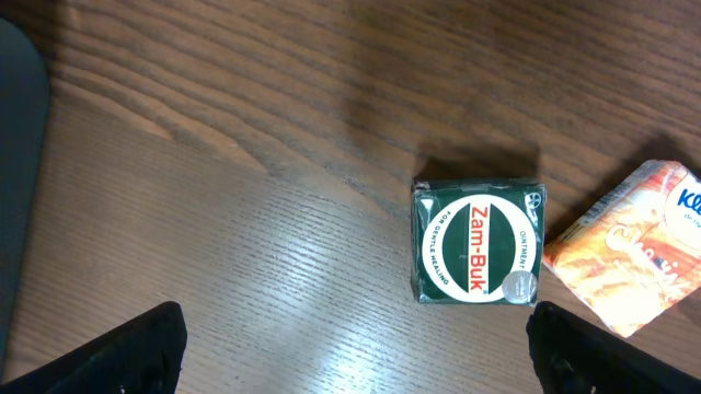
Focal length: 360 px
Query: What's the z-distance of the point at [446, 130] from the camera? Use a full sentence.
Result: The depth of the point at [446, 130] is 0.191m.
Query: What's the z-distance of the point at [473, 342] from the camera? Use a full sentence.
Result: The depth of the point at [473, 342] is 0.213m.
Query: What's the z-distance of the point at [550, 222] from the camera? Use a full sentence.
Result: The depth of the point at [550, 222] is 0.194m.
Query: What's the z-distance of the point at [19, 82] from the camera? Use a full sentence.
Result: The depth of the point at [19, 82] is 0.187m.
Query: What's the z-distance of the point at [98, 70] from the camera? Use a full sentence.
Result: The depth of the point at [98, 70] is 0.204m.
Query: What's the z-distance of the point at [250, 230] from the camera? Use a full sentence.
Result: The depth of the point at [250, 230] is 0.214m.
